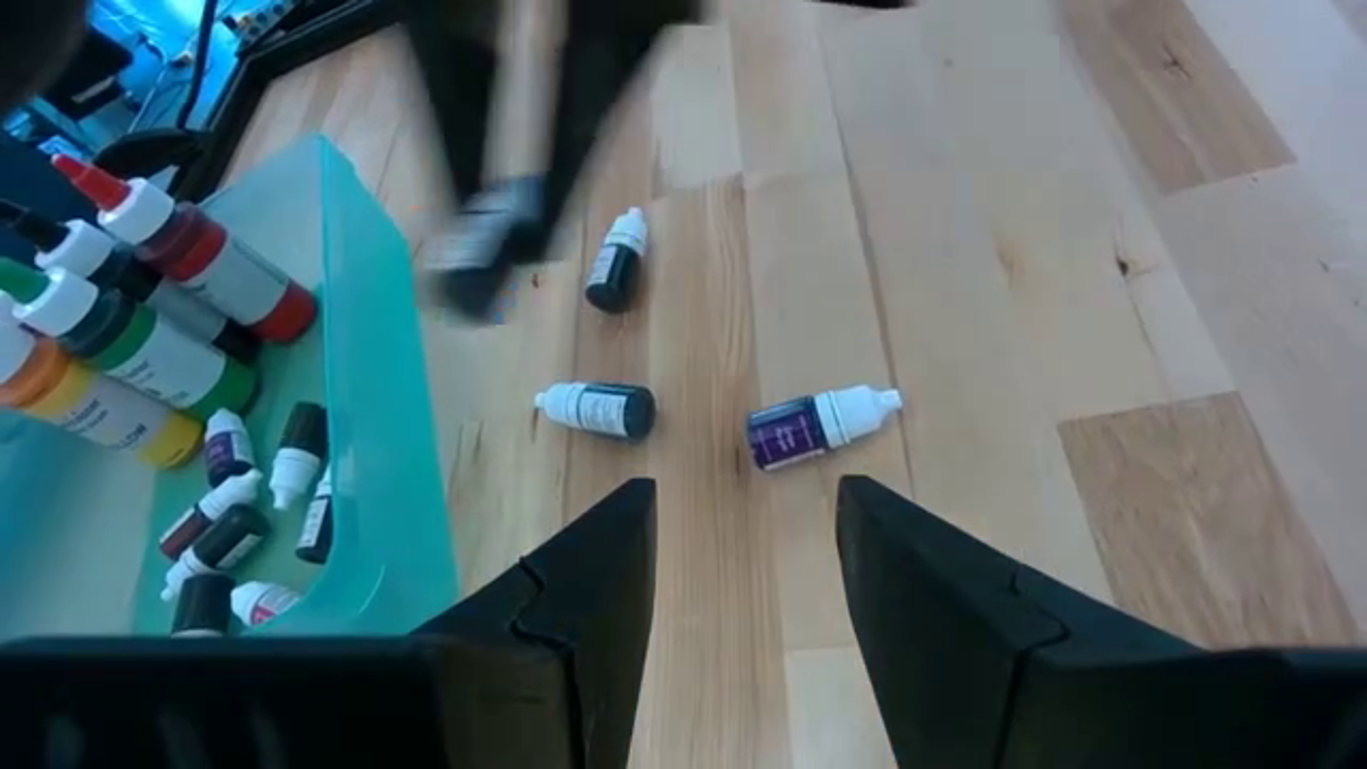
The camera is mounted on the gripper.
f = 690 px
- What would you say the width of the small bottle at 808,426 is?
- 1.6 cm
